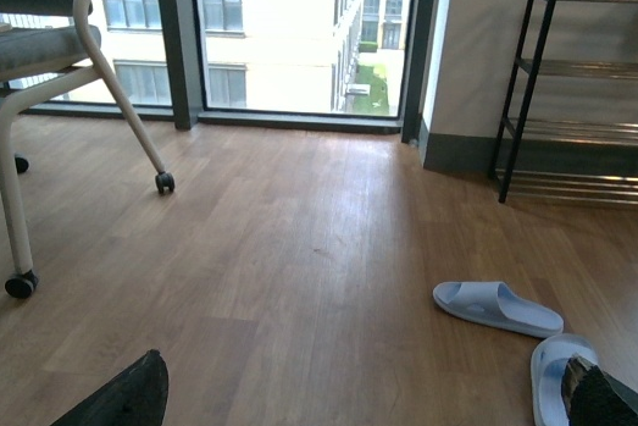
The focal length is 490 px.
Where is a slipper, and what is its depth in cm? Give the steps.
Position in the image: (481, 302)
Edges: (435, 290), (563, 319)
Size in the image = sqrt((563 - 435)**2 + (319 - 290)**2) = 131 px
Actual size ~ 22.7 cm
Distance from the camera = focal length * actual size / size in the image = 490 * 22.7 / 131 = 84.9 cm
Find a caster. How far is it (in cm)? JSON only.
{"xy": [20, 286], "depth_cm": 91.1}
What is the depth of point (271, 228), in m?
1.155
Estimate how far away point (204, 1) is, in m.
1.749
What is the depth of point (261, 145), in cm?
162.8
